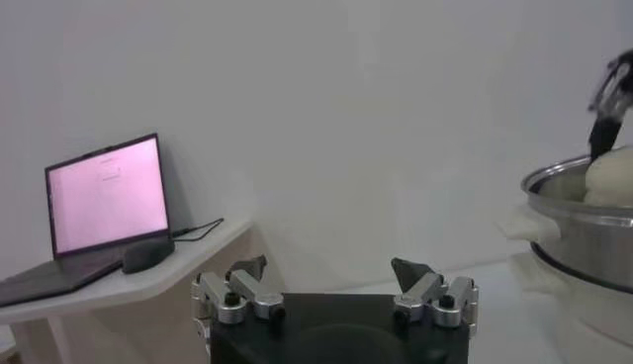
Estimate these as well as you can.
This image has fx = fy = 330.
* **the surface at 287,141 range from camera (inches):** 28.2
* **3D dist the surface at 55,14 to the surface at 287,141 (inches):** 26.0
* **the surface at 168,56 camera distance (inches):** 29.4
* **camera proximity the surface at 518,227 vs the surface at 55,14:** surface at 518,227
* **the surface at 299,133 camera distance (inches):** 27.9
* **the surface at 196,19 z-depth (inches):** 28.3
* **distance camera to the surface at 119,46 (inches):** 30.2
